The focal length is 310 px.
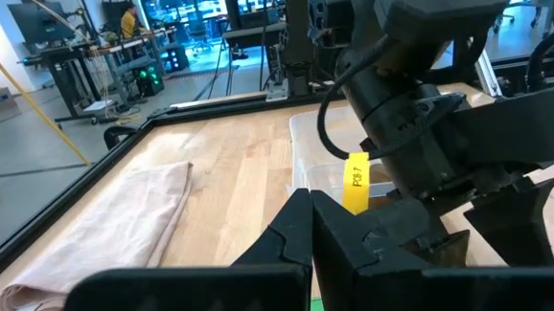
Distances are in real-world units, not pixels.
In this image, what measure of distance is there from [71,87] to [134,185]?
13.961ft

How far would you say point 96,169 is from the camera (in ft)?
1.829

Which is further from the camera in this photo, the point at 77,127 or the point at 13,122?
the point at 13,122

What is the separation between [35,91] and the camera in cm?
461.0

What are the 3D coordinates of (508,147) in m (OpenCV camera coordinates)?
(0.122, -0.004, 0.159)

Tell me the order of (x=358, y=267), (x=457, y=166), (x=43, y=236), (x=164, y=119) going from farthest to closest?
(x=164, y=119) > (x=43, y=236) > (x=457, y=166) > (x=358, y=267)

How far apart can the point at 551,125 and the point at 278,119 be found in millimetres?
538

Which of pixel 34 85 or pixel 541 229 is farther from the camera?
pixel 34 85

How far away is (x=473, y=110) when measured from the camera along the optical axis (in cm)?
17.1

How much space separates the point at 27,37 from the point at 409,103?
180.27 inches

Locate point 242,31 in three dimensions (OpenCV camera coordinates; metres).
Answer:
(-0.130, -0.465, 1.151)

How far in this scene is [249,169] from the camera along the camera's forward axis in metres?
0.485

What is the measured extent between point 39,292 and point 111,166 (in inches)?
12.59

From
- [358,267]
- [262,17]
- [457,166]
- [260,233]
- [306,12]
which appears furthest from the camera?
[262,17]

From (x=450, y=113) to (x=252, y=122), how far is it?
519mm

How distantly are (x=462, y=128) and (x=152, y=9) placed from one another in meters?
5.532

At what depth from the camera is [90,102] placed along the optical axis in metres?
4.168

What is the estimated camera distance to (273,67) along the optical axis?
778 mm

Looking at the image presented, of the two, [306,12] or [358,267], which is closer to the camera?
[358,267]

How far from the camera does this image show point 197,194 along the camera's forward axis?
0.444 m

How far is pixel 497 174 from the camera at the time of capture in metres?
0.177

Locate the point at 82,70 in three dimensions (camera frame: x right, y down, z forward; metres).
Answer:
(-2.472, -1.088, 3.964)

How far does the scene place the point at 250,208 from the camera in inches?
15.50
